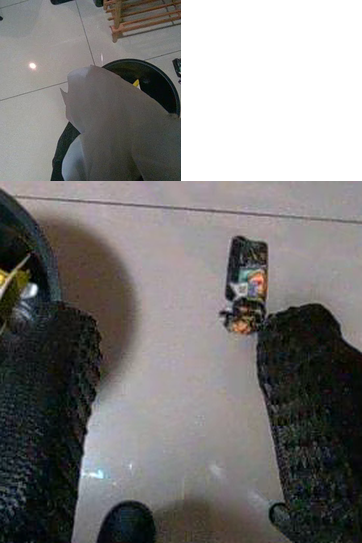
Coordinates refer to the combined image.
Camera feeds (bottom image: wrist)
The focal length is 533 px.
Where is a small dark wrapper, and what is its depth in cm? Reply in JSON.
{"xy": [245, 284], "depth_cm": 66.0}
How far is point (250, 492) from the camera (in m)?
0.64
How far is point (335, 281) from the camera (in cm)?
68.2
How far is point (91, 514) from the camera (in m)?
0.64
